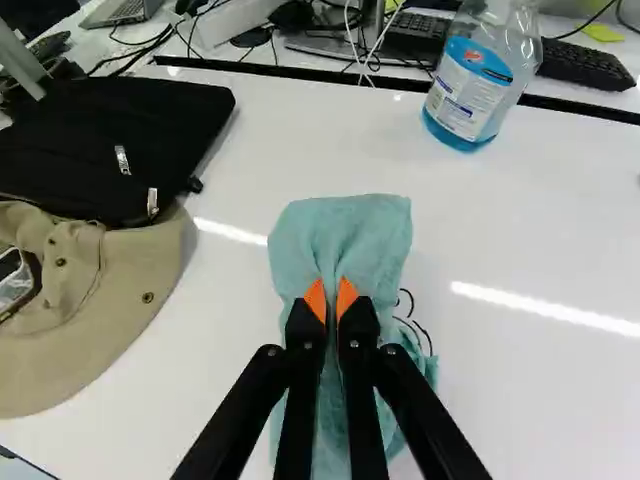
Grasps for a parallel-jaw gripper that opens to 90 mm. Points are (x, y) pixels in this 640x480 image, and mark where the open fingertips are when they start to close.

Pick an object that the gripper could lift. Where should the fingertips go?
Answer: [[110, 161], [137, 154]]

